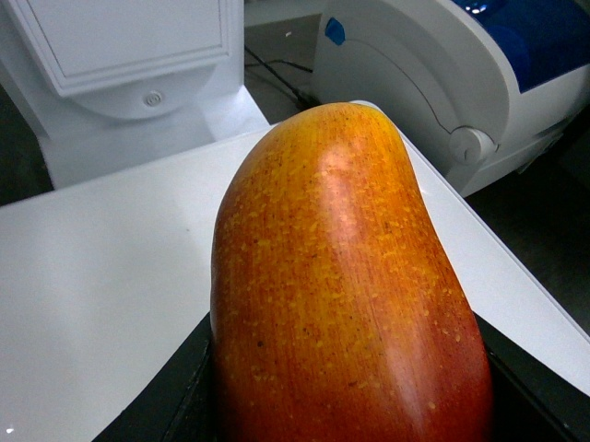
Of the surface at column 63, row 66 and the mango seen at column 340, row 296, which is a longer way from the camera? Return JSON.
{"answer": "surface at column 63, row 66"}
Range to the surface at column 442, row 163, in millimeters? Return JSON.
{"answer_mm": 309}
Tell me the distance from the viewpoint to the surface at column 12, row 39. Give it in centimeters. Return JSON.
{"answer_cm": 20.7}
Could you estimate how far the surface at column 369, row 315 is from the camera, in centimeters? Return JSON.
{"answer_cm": 6.2}
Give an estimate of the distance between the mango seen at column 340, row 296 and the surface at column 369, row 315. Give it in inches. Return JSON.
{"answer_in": 0.2}
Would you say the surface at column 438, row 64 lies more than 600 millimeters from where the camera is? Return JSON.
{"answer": false}
